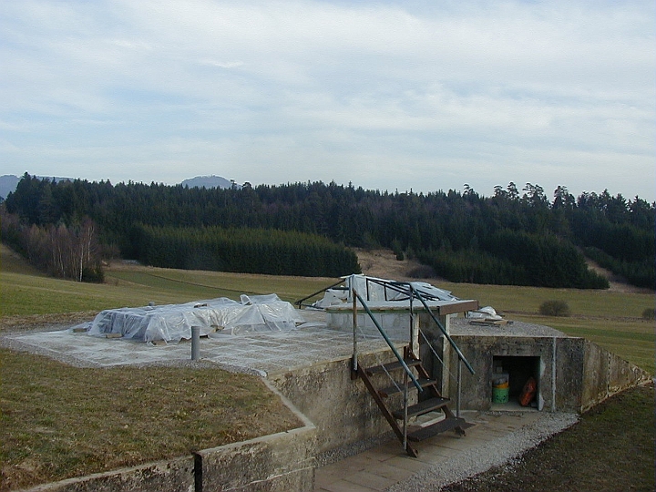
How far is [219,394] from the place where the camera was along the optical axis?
8062 mm

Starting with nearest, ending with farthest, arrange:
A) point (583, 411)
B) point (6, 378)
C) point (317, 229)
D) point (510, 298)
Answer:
point (6, 378)
point (583, 411)
point (510, 298)
point (317, 229)

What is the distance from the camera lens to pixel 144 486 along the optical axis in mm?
5676

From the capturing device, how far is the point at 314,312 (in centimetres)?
1728

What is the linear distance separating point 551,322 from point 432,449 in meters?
22.2

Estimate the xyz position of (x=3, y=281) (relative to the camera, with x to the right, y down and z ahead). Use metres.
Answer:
(-14.84, 1.64, 29.38)

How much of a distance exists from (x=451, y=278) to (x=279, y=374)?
54793 millimetres

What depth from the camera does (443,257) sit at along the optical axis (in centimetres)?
6694

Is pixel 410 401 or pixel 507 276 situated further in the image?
pixel 507 276

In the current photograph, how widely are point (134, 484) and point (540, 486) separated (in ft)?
19.5

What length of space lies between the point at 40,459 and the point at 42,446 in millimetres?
307

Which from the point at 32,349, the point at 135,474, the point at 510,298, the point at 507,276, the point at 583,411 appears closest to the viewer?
the point at 135,474

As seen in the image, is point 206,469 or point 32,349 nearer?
point 206,469

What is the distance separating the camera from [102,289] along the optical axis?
35000 millimetres

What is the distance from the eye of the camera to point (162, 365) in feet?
31.2

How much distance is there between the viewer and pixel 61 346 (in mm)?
11375

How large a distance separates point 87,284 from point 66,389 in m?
32.1

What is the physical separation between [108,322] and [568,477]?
348 inches

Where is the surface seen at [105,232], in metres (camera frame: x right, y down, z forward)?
(-24.02, -1.42, 69.31)

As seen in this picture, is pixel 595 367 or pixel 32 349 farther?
pixel 595 367

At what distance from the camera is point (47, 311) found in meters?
17.5

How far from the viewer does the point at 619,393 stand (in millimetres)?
15336

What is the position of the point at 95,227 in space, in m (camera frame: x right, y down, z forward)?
(-23.58, -1.89, 65.12)
